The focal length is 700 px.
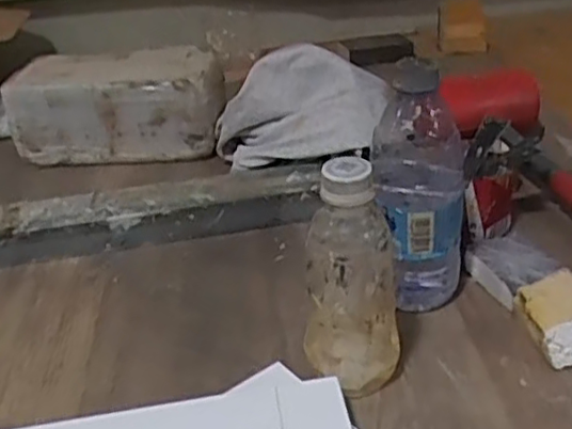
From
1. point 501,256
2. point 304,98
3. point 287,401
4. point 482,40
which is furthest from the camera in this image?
point 482,40

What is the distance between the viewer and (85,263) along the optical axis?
2.151ft

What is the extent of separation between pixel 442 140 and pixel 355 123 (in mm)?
203

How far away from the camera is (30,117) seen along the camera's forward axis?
820 millimetres

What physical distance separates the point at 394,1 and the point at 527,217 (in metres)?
0.781

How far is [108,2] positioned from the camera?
4.252ft

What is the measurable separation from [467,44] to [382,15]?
0.754 ft

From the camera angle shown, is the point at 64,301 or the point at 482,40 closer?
the point at 64,301

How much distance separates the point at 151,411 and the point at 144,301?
0.164 meters

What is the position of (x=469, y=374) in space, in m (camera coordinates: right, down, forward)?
(0.129, 0.113, 0.490)

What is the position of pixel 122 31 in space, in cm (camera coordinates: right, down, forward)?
(-28.2, -31.5, 120.9)

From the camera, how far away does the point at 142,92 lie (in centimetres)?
79.0

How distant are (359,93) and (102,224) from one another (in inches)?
11.26

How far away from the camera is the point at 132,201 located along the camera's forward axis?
68.1 cm

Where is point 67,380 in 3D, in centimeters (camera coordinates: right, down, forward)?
(-16.3, 12.4, 52.5)

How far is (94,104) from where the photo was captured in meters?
0.803

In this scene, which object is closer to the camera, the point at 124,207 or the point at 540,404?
the point at 540,404

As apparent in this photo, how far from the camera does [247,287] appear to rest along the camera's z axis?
0.607m

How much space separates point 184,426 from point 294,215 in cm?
28.2

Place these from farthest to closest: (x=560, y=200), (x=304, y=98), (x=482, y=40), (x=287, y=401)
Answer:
1. (x=482, y=40)
2. (x=304, y=98)
3. (x=560, y=200)
4. (x=287, y=401)

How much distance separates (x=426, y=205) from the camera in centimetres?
49.8

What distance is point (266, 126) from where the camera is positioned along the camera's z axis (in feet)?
2.538

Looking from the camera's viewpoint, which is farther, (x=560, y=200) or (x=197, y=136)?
(x=197, y=136)
